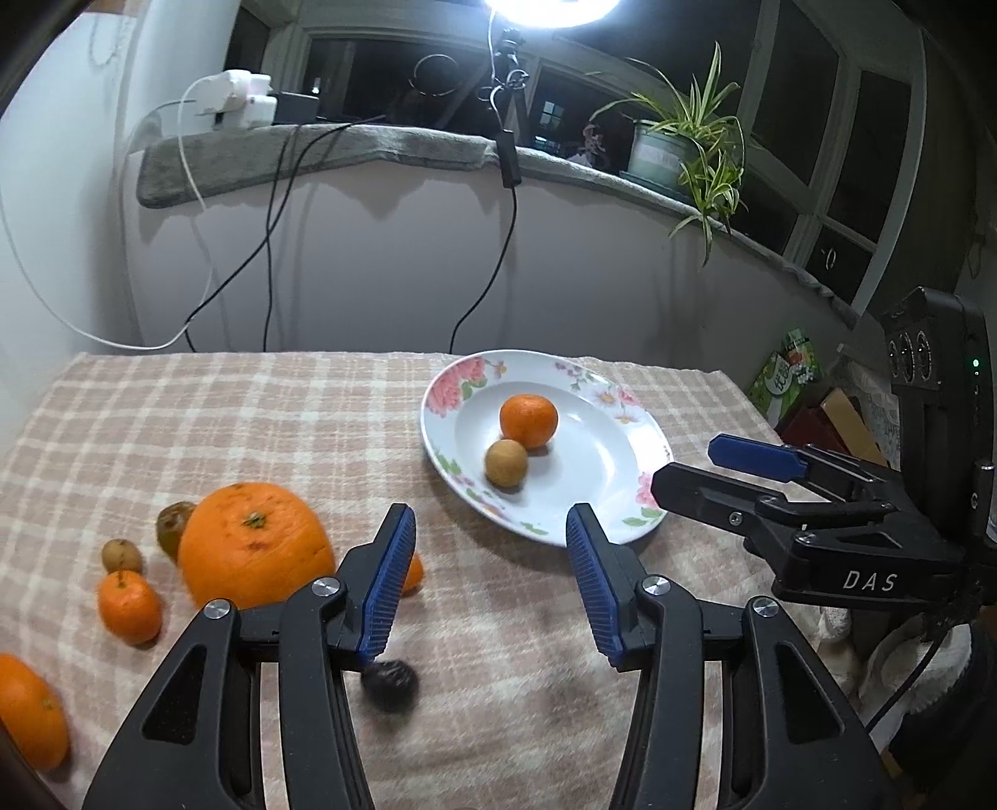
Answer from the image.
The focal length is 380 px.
**camera to the small brown fruit at column 506, row 460 distance pls
Reply in plain English.**
The small brown fruit at column 506, row 460 sits about 229 millimeters away.

**Jaw opening for the small brown fruit at column 506, row 460? Reply in plain English.**
Approximately 26 millimeters.

